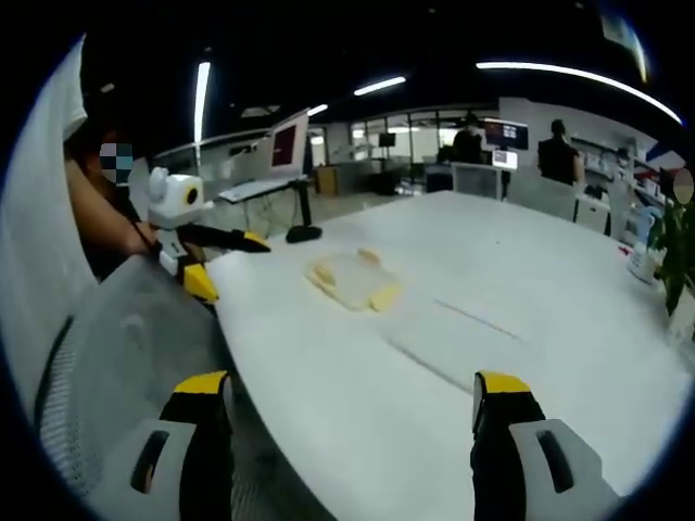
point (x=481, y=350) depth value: 0.2 m.
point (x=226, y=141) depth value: 4.5 m.
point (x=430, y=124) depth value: 4.7 m.
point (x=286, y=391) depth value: 0.2 m.
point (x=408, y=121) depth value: 4.8 m.
